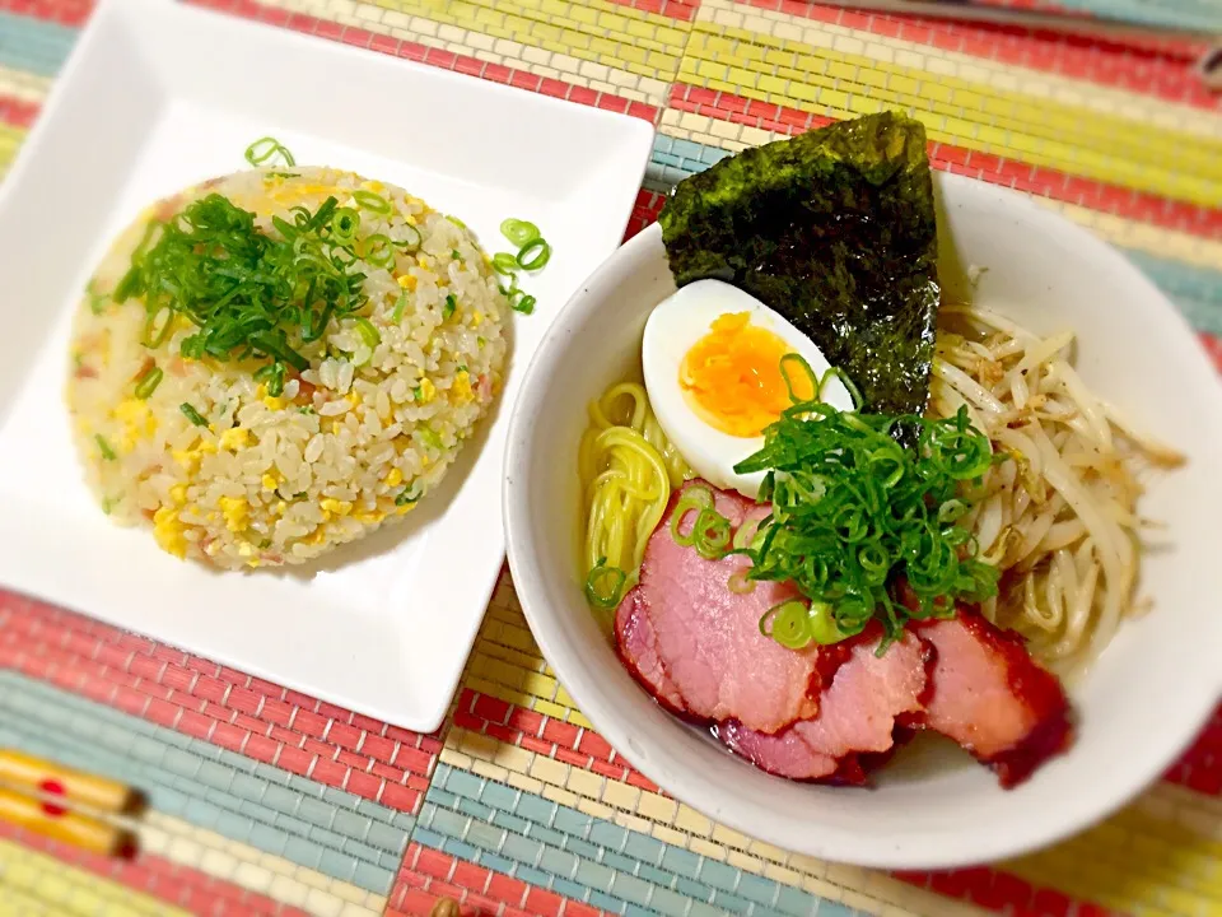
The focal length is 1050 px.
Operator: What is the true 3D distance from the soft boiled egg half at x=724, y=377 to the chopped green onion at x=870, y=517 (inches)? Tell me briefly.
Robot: I'd say 2.1 inches.
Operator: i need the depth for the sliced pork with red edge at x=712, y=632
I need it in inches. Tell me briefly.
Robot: I'd estimate 9.7 inches.
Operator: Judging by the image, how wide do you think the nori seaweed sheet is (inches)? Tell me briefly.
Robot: Best guess: 2.6 inches.
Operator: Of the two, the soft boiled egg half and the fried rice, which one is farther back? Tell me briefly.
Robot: The fried rice is further.
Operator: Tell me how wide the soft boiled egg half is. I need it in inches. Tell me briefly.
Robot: Just about 1.7 inches.
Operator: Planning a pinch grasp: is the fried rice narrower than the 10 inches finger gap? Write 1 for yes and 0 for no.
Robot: 1
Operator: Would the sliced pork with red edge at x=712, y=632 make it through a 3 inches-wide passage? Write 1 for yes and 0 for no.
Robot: 1
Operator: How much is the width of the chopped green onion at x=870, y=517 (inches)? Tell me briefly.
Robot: Around 2.4 inches across.
